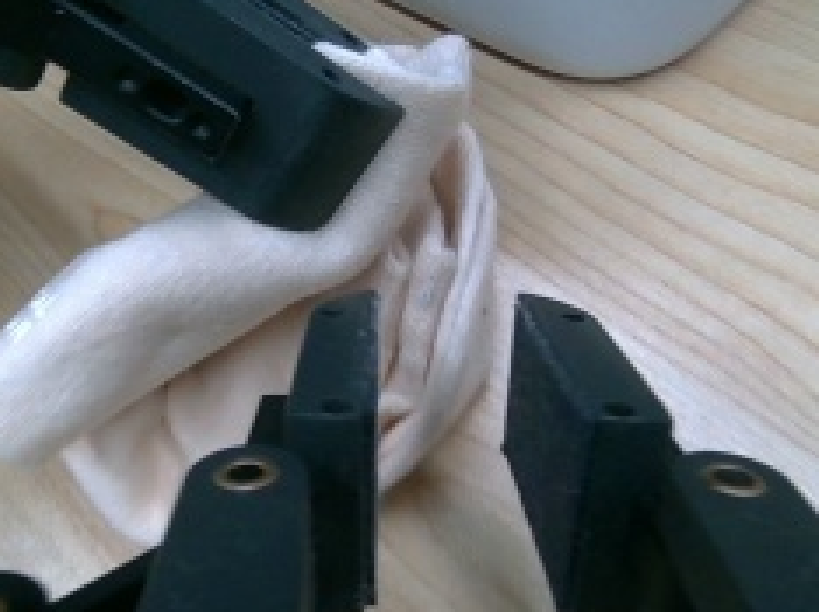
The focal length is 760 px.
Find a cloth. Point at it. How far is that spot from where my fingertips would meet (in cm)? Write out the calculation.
Where the fingertips would meet: pixel (444, 376), depth: about 11.2 cm
Cloth: pixel (124, 375), depth: about 10.5 cm
Ahead = object depth - fingertip depth = 10.5 - 11.2 = -0.7 cm
Right of the fingertips: about -4.5 cm
Down from the fingertips: about 0.0 cm
Straight-line distance = sqrt(ahead^2 + right^2 + down^2) = sqrt((-0.7)^2 + (-4.5)^2 + 0.0^2) = 4.6 cm
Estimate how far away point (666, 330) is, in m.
0.138
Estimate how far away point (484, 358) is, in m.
0.134
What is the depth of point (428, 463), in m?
0.131
